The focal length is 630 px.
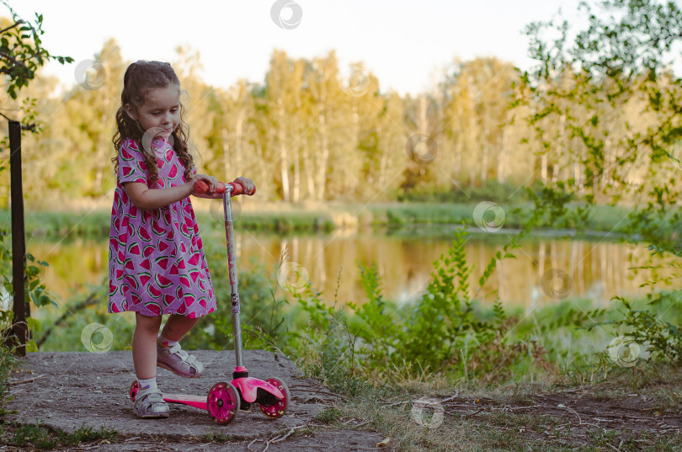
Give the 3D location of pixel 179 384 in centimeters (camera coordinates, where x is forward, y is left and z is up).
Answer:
(312, 80, -78)

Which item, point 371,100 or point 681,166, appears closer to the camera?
point 681,166

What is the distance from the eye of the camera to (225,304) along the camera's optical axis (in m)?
6.72

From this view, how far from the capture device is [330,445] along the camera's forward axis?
2.27 metres

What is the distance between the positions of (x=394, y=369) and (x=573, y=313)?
2.01 metres

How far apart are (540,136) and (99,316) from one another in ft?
18.4

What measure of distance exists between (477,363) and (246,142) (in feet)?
83.5

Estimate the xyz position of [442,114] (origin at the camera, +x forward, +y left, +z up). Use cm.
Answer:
(3259, -524, 578)

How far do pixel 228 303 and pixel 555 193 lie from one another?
3.54 meters

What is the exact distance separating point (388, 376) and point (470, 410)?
2.75 ft

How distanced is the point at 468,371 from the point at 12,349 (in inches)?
122

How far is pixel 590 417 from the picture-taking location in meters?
3.10

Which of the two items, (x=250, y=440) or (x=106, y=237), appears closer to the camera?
(x=250, y=440)

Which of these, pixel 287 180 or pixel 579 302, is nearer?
pixel 579 302

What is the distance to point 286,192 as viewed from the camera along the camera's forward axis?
31.1m

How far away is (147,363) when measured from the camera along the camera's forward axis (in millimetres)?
2535

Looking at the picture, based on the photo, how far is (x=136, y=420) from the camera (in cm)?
247

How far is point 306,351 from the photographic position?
3678 millimetres

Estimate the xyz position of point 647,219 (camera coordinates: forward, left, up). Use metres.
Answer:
(4.64, -2.25, 0.05)

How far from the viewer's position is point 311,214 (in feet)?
81.1

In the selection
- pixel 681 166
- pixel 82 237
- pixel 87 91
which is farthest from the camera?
pixel 87 91

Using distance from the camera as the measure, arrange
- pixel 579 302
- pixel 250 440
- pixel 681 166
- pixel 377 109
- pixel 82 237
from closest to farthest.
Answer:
pixel 250 440 → pixel 681 166 → pixel 579 302 → pixel 82 237 → pixel 377 109

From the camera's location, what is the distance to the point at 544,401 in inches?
132
